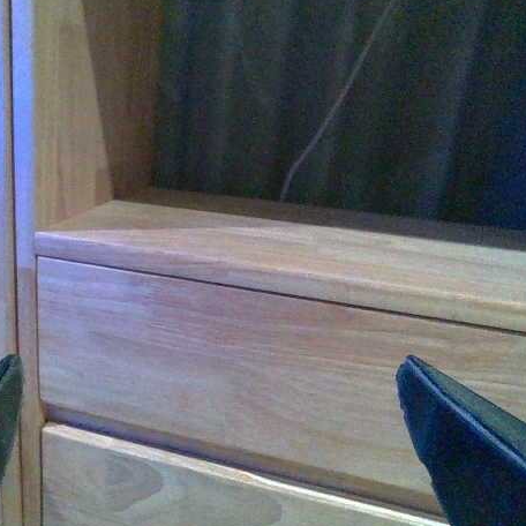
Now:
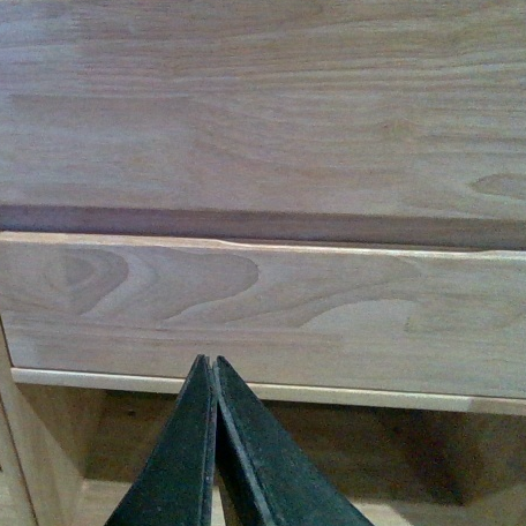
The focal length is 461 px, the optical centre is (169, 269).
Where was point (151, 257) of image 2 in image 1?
[185, 477]
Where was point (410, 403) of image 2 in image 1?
out of view
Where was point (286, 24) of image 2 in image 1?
[320, 323]
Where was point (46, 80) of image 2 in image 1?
[120, 326]
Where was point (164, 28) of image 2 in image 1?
[219, 308]
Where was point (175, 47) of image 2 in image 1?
[227, 323]
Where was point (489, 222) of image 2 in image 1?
hidden
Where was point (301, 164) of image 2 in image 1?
[328, 429]
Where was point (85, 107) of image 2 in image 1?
[147, 351]
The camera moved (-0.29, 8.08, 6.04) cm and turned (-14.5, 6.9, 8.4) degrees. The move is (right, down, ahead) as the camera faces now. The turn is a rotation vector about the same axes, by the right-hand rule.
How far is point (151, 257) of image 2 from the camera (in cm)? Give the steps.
In image 1: (185, 477)
Lens distortion: small
Without the rotation = (185, 477) rotated by (14.5, -6.9, -8.4) degrees = (150, 349)
Disparity in y = 349 − 257 = 92 px
Pixels from centre = 349 − 269 = 80 px
Depth = (focal length × move down − pixels from centre × move ahead) / disparity = (461 × 8.08 − 80 × 6.04) / 92 = (3724.88 − 483.2) / 92 = 3241.68 / 92 = 35.2 cm
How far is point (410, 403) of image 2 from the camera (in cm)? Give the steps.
In image 1: out of view, so can't triangulate
Depth ≈ 39.1 cm
